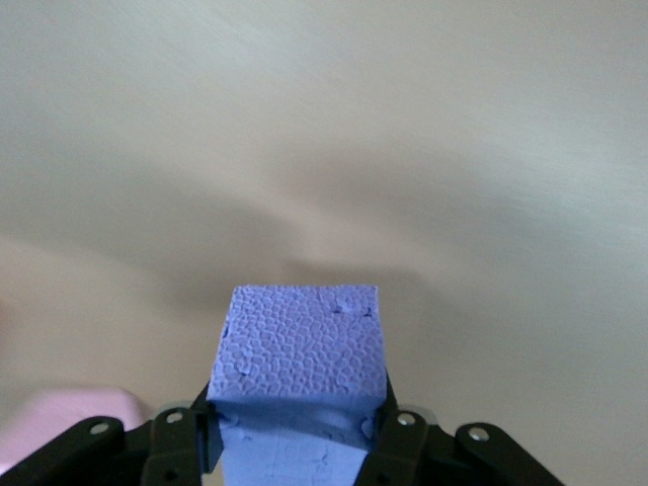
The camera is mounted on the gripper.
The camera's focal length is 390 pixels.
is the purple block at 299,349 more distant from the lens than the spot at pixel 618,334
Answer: No
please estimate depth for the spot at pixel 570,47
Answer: 7.7in
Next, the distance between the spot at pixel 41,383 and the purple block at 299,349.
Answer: 9.6in
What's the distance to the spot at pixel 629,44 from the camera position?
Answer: 7.7in
